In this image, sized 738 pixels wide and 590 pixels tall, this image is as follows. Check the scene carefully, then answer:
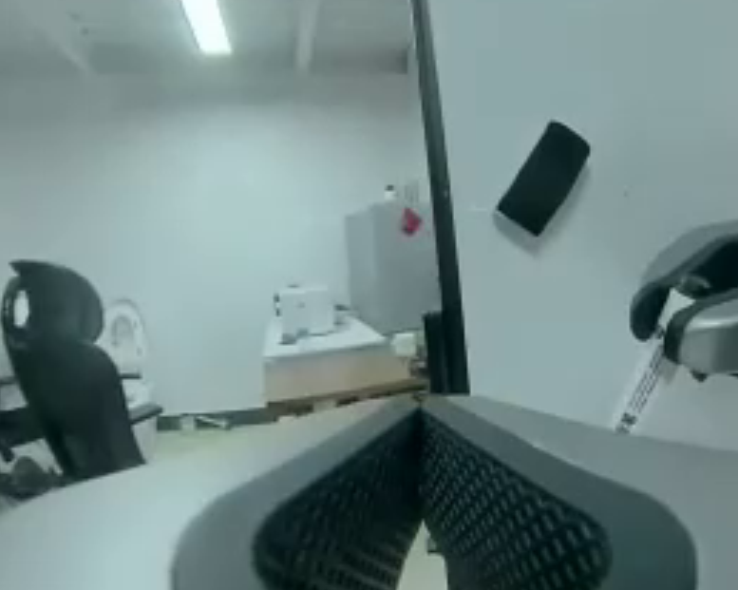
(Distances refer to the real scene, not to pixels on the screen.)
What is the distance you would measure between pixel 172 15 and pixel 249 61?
766 millimetres

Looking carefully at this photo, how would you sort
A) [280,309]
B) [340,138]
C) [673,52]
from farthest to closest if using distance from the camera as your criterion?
[340,138]
[280,309]
[673,52]

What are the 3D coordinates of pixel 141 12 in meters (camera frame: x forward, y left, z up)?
(2.490, 1.718, 1.905)

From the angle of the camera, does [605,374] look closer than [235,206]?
Yes

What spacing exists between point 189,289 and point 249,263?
49.4 centimetres

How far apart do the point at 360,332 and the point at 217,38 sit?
1945 millimetres

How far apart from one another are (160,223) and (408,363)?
2329 mm

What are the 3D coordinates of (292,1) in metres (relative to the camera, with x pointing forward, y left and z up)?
(2.524, 0.595, 2.001)

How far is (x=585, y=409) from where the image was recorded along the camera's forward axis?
1.423ft

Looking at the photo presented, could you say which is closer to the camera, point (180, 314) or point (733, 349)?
point (733, 349)

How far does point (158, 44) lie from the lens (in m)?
2.966

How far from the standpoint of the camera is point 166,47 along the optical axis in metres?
3.003

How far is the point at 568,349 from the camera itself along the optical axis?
16.91 inches

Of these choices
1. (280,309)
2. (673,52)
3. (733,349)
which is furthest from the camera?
(280,309)

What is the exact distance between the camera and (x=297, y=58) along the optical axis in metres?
3.096

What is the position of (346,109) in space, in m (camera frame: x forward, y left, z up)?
(3.388, 0.219, 1.544)

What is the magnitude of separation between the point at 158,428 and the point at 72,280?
2816mm

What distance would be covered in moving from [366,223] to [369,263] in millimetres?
276

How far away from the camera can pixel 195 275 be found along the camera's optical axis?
3.253 metres

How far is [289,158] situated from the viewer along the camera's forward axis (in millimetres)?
3325

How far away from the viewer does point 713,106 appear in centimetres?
38.3

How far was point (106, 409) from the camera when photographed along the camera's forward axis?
31.14 inches

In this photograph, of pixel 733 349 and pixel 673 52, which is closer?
pixel 733 349
